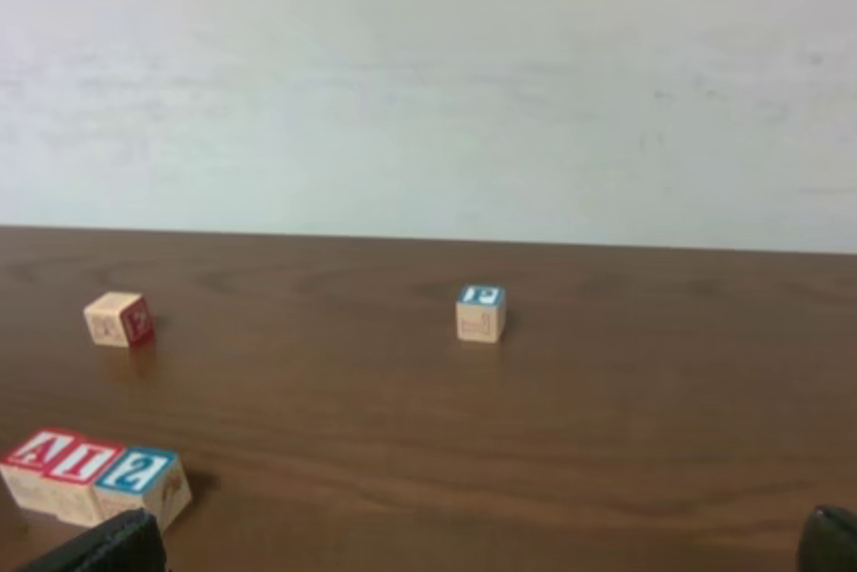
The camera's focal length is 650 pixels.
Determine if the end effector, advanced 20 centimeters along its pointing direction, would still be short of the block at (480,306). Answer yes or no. Yes
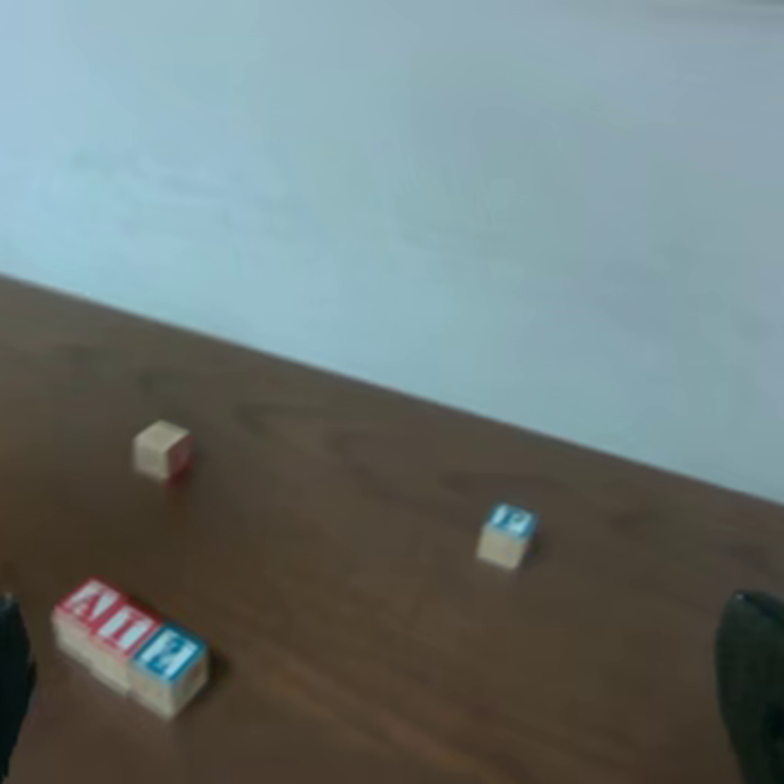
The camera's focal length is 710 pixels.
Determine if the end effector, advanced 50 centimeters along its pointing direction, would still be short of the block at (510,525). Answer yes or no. No
